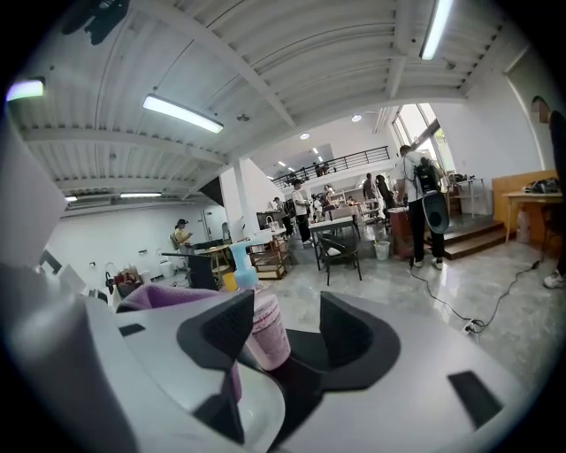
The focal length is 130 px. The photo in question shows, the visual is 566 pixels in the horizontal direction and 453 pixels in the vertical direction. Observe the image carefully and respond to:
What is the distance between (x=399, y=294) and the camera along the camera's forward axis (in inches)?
40.59

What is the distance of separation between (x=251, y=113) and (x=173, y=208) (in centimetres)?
460.3

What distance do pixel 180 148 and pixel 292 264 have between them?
11.036 feet

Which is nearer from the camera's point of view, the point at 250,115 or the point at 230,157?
the point at 250,115

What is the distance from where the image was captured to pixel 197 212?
505.5 cm

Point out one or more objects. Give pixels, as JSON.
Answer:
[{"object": "soap dispenser", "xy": [263, 330]}]

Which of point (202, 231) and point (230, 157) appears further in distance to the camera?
point (202, 231)

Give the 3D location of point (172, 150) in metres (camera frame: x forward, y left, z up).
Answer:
(1.906, 2.191, 1.482)

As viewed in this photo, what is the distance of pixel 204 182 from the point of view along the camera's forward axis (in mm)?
3706

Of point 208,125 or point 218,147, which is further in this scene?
point 218,147

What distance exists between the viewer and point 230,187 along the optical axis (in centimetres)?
374.3

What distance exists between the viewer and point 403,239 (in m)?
1.574

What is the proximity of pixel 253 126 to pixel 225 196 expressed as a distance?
2082mm

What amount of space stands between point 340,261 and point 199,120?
321.5 cm

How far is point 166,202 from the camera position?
12.876ft

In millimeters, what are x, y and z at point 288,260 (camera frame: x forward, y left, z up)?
(2724, -53, -691)

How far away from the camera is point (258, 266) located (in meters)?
2.654

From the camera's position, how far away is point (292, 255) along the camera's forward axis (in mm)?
2759
